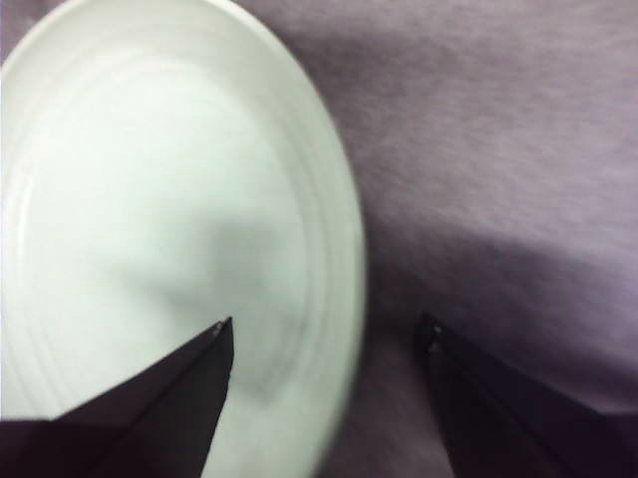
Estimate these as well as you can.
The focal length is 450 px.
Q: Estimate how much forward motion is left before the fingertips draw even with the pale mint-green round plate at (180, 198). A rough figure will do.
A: Approximately 6 cm.
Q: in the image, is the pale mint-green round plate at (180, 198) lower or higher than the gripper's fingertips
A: Higher.
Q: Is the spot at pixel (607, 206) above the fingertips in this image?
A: Yes.
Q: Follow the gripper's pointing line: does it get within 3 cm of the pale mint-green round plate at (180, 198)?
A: No
